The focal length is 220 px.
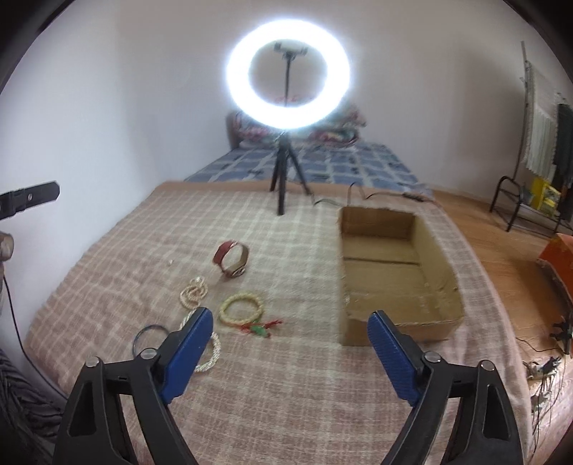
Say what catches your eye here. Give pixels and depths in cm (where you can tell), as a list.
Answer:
- red cuff (230, 258)
- dark bangle (148, 338)
- tassel (241, 309): 30.7 cm
- empty cardboard box (390, 268): 35.8 cm
- pearl necklace (193, 291)

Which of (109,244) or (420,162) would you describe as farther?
(420,162)

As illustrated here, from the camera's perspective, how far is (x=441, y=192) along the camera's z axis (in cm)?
152.0

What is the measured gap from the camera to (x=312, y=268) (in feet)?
1.22

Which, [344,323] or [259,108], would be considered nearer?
[344,323]

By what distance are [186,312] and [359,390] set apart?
26.2 cm

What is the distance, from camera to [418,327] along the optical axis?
206mm

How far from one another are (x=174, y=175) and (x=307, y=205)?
0.59 metres

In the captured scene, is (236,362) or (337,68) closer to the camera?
(236,362)

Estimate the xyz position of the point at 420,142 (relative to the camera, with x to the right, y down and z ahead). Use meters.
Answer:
(1.052, -0.842, 1.380)

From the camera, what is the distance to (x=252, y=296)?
321 millimetres

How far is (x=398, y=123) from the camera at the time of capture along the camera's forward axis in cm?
134.1

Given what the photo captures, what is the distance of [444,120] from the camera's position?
1194 mm

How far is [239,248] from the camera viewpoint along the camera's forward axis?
423 millimetres

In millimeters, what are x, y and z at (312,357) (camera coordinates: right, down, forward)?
(30, 134, 246)

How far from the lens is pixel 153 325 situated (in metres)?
0.28

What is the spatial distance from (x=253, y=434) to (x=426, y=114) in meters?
1.96

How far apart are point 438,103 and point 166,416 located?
1.99m
